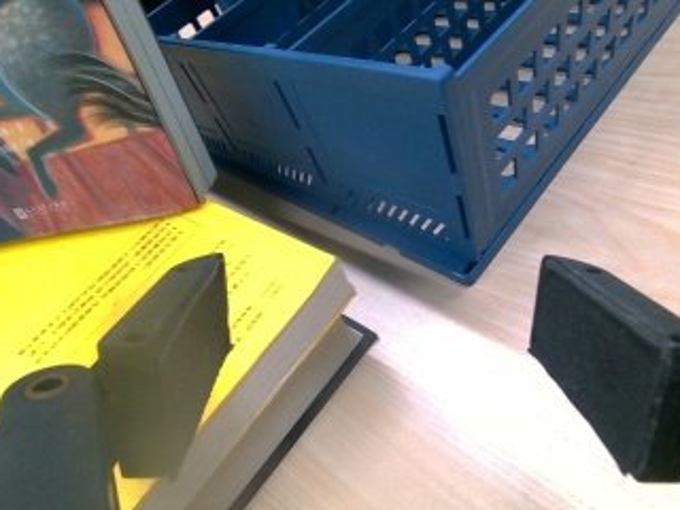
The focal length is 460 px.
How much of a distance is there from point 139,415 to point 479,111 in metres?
0.131

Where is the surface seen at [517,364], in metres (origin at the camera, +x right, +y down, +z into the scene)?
(0.065, 0.040, 0.169)

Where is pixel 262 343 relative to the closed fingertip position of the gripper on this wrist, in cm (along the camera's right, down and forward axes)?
(-3.2, 2.1, 2.8)

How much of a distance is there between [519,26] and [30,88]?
18.2 cm

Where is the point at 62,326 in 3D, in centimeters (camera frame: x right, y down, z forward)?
(-10.8, 2.8, 17.8)

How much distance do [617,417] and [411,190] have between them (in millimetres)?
124

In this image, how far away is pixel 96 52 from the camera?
0.555 ft

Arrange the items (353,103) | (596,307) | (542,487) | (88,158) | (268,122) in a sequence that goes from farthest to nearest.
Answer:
(268,122) > (88,158) > (353,103) > (542,487) > (596,307)

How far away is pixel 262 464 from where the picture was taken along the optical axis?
178 mm

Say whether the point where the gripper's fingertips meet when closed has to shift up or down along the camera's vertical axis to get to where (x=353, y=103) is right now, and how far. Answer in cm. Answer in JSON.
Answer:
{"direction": "up", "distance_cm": 6.2}

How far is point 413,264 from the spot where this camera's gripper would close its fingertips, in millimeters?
105

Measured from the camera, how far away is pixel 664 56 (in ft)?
0.791

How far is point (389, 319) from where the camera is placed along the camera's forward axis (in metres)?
0.200

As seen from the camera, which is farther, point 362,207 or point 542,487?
point 362,207

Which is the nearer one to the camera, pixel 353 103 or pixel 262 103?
pixel 353 103

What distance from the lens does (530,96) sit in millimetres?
173

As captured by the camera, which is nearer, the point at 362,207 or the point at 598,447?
the point at 598,447

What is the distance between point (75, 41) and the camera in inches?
6.60

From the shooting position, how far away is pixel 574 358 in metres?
0.086

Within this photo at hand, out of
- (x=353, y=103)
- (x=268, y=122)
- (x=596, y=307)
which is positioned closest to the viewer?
(x=596, y=307)

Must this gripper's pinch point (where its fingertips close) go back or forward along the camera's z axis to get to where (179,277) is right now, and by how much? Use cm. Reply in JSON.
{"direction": "back", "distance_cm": 2.3}

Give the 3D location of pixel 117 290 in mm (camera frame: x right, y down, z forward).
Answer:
(-87, 14, 181)

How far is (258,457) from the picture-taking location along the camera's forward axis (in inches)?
6.94

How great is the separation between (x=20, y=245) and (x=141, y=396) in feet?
0.676

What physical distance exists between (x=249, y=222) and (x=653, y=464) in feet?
0.475

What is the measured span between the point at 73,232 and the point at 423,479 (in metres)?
0.189

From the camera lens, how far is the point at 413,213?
198mm
